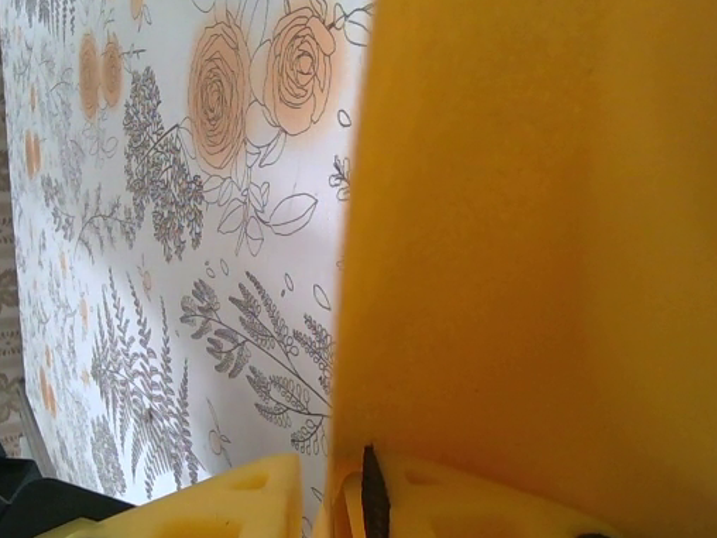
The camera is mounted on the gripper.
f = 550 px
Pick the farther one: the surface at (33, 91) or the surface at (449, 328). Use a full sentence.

Measured from the camera, the farther of the surface at (33, 91) and the surface at (449, 328) is the surface at (33, 91).

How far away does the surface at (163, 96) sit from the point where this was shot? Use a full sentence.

The distance between the camera and the surface at (163, 96) comes out to 18.0 cm.

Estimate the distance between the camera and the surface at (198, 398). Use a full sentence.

The surface at (198, 398) appears at a camera distance of 18.0 cm.

